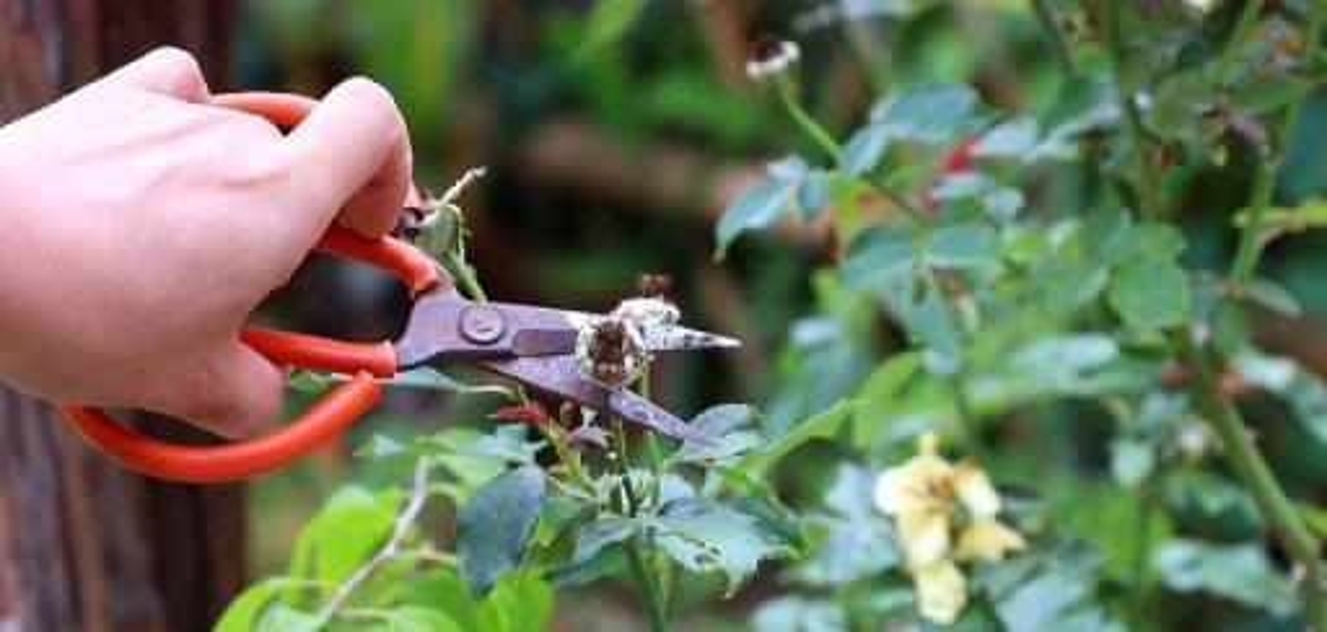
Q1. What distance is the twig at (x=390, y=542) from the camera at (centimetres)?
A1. The depth is 99.1 cm.

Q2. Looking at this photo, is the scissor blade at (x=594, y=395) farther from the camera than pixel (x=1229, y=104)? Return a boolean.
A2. false

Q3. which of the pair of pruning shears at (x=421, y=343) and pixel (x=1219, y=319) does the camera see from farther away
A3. It would be pixel (x=1219, y=319).

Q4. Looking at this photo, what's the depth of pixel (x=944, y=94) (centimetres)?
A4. Estimated at 105.9 cm.

